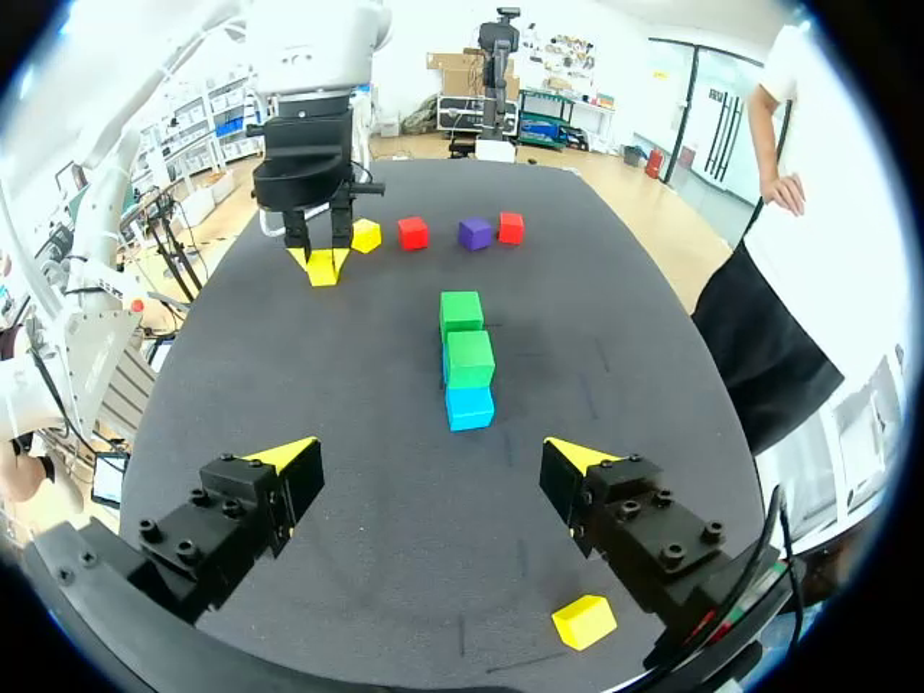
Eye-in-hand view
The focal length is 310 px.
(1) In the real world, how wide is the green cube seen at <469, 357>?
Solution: 3.1 centimeters
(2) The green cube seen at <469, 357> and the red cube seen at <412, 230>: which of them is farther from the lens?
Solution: the red cube
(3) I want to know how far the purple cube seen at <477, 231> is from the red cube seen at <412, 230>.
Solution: 7.9 centimeters
